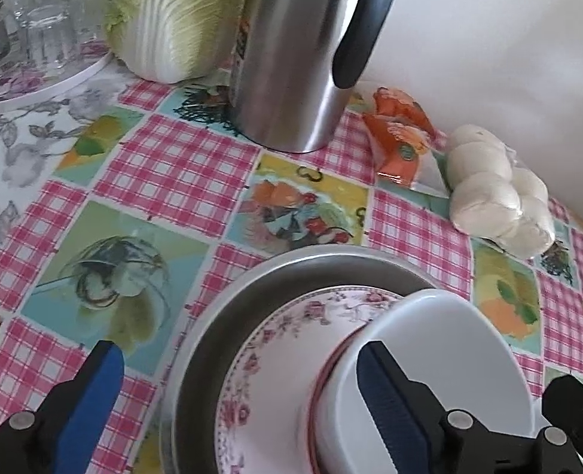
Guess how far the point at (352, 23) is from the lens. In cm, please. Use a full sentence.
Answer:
The distance from the camera to the point at (352, 23) is 21.9 cm.
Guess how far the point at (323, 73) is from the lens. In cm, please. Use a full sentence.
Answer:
The distance from the camera to the point at (323, 73) is 30.4 cm.
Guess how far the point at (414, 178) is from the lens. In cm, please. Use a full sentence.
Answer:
The distance from the camera to the point at (414, 178) is 36.7 cm.
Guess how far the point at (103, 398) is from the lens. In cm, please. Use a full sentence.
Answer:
The distance from the camera to the point at (103, 398) is 8.5 cm.
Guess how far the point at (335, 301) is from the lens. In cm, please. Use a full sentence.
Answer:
The distance from the camera to the point at (335, 301) is 23.1 cm.
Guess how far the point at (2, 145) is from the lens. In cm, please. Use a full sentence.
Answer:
The distance from the camera to the point at (2, 145) is 28.2 cm.
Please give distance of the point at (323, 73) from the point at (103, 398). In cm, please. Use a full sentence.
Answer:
A straight line from the point at (323, 73) to the point at (103, 398) would be 30.1 cm long.
